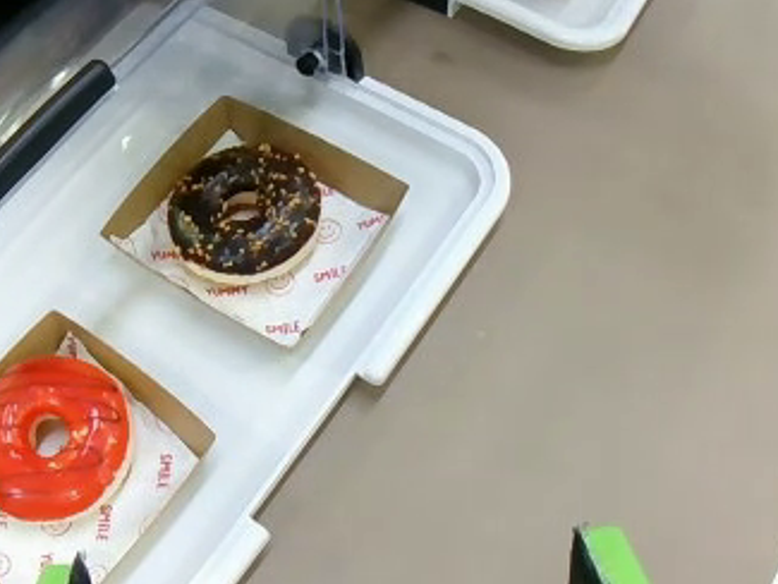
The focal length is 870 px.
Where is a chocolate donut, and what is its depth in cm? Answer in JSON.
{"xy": [242, 214], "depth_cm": 51.6}
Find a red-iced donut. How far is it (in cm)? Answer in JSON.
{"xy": [39, 489], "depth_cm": 43.8}
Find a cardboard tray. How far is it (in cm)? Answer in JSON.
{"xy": [44, 336], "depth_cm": 48.5}
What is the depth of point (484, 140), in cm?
53.6
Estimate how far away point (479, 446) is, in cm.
47.7
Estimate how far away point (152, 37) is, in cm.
38.0
